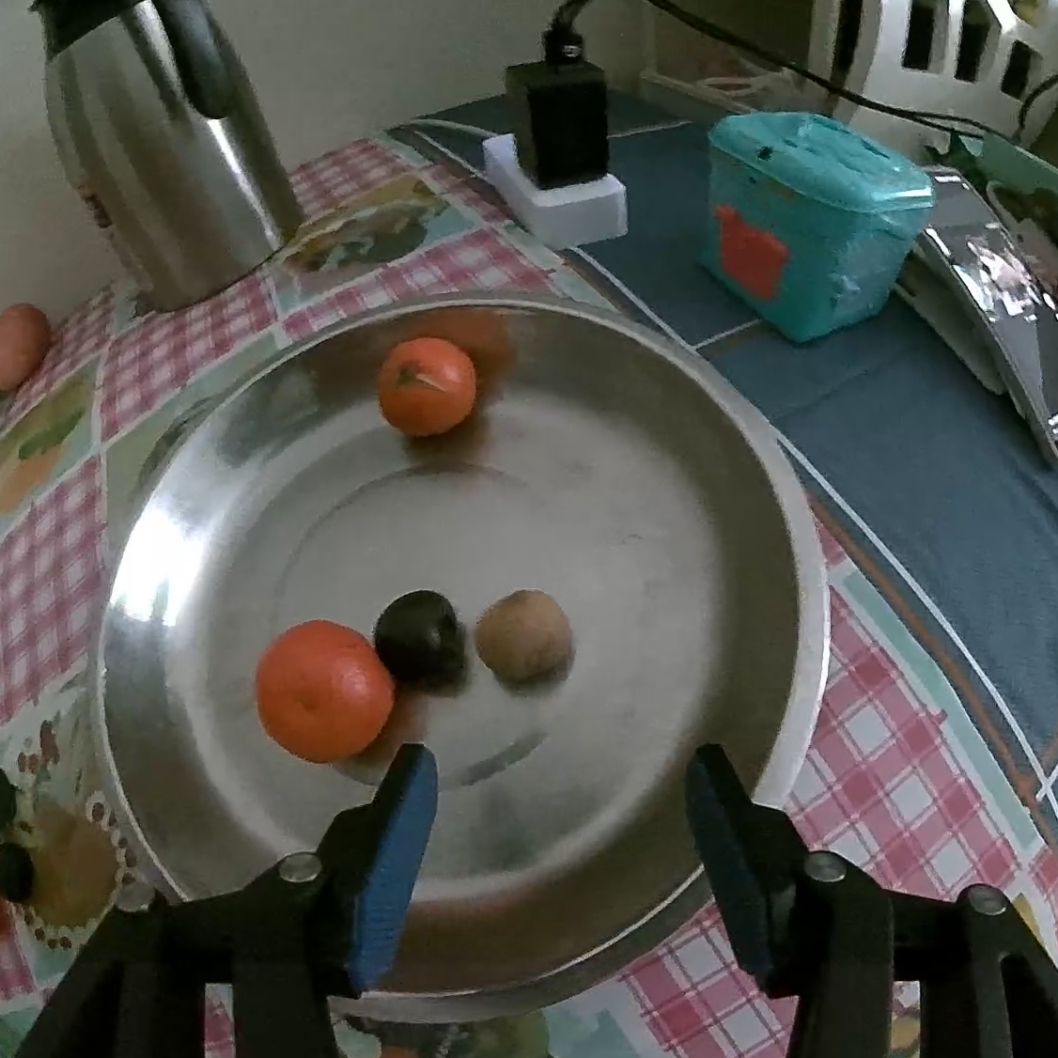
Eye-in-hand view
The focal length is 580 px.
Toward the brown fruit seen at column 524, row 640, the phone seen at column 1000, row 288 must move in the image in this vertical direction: down.
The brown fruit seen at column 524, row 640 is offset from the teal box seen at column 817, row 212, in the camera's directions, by 10.3 cm to the left, 15.2 cm down and 0.4 cm forward.
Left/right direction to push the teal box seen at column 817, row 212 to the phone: right.
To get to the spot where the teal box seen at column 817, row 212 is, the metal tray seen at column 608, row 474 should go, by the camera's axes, 7.7 cm to the right, 9.7 cm up and 3.9 cm back.
